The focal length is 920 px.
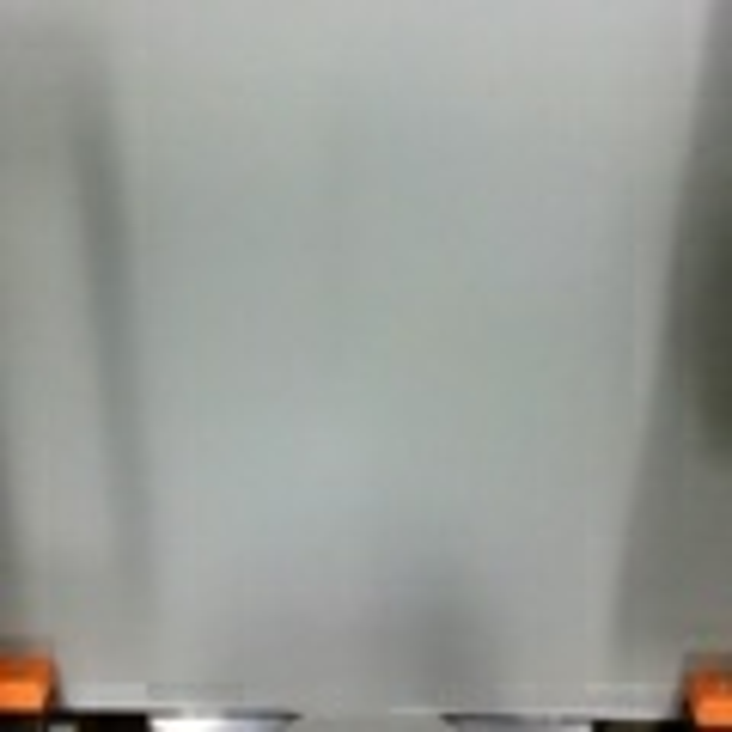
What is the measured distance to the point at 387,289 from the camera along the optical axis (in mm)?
323

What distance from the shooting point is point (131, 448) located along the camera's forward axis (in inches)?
13.71

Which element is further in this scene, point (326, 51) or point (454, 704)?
point (454, 704)

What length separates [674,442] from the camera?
1.134 ft

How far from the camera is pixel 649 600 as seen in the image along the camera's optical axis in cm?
37.4

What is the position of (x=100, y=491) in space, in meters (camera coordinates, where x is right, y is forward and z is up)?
(-0.113, 0.355, -0.035)

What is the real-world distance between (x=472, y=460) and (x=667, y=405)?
7.4 cm

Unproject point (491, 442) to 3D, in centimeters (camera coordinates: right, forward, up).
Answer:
(3.5, 34.6, -1.6)

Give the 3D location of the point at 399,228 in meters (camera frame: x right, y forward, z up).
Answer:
(0.001, 0.315, 0.058)

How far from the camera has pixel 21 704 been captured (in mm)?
374

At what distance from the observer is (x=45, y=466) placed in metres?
0.351

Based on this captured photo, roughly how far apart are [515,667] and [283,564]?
0.107 meters

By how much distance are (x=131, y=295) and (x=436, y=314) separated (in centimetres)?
10.7

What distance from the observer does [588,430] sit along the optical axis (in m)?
0.344

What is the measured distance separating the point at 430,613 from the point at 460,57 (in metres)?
0.212

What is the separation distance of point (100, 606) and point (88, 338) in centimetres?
11.4

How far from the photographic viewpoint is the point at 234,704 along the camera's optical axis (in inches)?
15.50

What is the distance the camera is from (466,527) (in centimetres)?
36.1

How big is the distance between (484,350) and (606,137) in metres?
0.083
